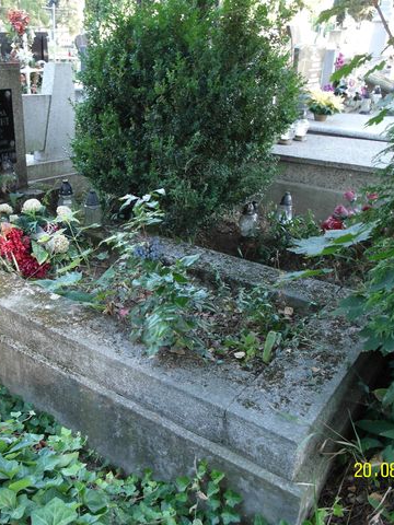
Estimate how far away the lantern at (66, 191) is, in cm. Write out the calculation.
Endpoints: (65, 178), (65, 206)
Physical size ≈ 17.1 cm
Size in pixels = 206 − 178 = 28 px
Focal length ≈ 490 px
Distance from the camera = focal length × physical size / size in pixels = 490 × 17.1 / 28 = 299.2 cm
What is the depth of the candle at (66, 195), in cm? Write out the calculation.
Endpoints: (66, 178), (66, 206)
Physical size ≈ 17.0 cm
Size in pixels = 206 − 178 = 28 px
Distance from the camera = focal length × physical size / size in pixels = 490 × 17.0 / 28 = 297.5 cm
